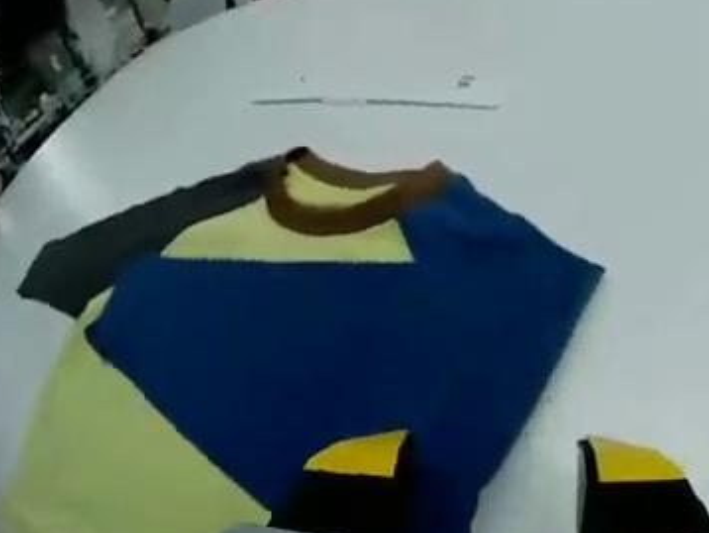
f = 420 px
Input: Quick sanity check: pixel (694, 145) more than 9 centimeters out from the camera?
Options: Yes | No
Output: Yes
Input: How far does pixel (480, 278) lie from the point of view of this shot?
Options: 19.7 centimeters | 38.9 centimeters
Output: 19.7 centimeters
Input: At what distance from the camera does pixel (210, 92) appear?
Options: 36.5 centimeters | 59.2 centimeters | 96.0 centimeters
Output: 59.2 centimeters
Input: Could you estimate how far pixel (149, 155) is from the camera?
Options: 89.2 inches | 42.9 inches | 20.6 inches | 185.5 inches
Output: 20.6 inches
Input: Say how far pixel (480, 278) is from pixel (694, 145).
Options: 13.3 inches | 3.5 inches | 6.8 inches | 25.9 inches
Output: 6.8 inches
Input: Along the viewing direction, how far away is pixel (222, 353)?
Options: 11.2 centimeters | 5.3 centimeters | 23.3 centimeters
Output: 23.3 centimeters
